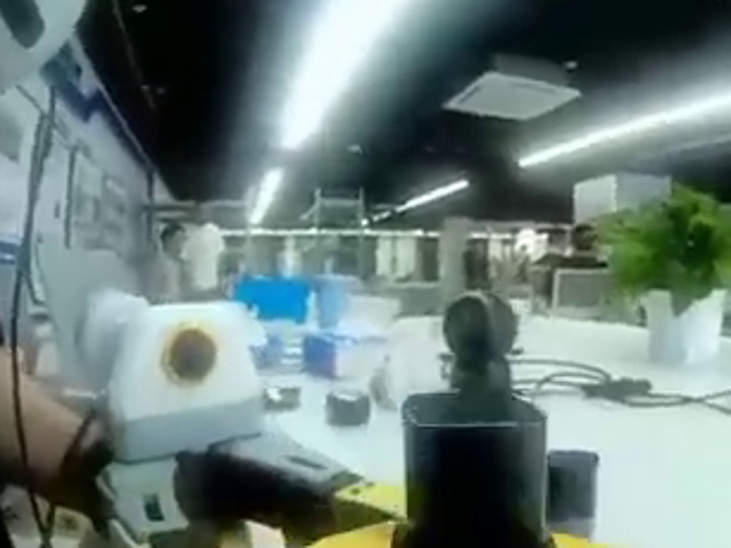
Question: At what distance from the camera does the dark cosmetic bottle at x=475, y=527 appear? Roughly is fine.
Answer: about 0.1 metres

Question: Of the two, pixel x=429, y=229 and pixel x=220, y=48, which is closest to the camera?
Answer: pixel x=220, y=48

Question: Tell me the distance from the viewpoint to pixel x=505, y=177. Roughly is fine.
Answer: about 5.0 metres

Question: Tell me the distance from the camera to pixel x=329, y=17. Roughly is fine.
Answer: about 3.1 metres

Question: pixel x=510, y=203 or pixel x=101, y=279 nearer to camera
Answer: pixel x=101, y=279

Question: How far is the dark cosmetic bottle at x=475, y=527 from pixel x=101, y=279? Roughly is fine.
Answer: about 1.5 metres

Question: Work out how far pixel x=289, y=29 is from the camera's viewpoint. Roughly is fine.
Answer: about 3.2 metres

